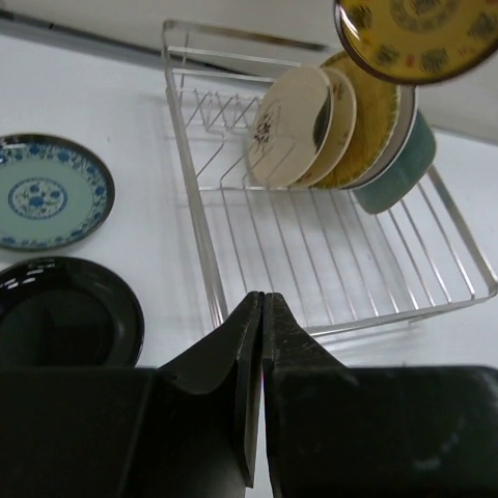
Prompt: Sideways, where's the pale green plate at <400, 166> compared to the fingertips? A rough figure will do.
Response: Right by 15 centimeters

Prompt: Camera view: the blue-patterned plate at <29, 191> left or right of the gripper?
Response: Left

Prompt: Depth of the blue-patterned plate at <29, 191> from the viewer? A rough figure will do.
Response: 42 centimeters

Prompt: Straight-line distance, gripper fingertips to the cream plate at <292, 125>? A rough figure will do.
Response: 39 centimeters

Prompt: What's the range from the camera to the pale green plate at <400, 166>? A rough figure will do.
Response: 48 centimeters

